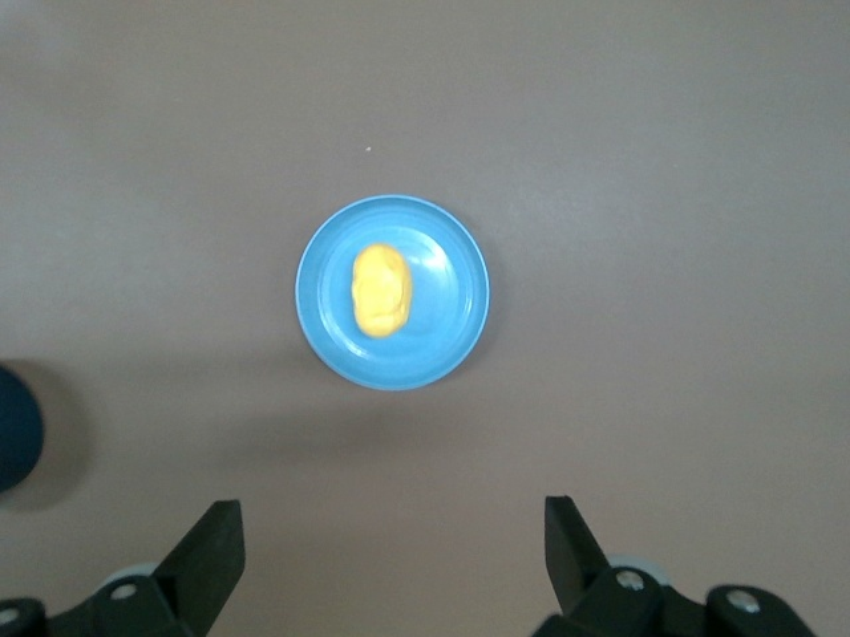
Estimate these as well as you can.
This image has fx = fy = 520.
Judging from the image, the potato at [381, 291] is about 9.2 cm long.
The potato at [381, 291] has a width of 6.0 cm.
